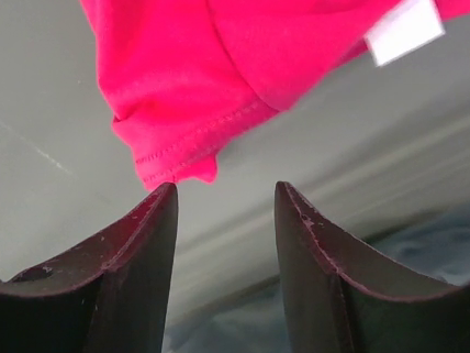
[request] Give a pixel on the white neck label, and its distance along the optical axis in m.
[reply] (403, 28), 0.145m
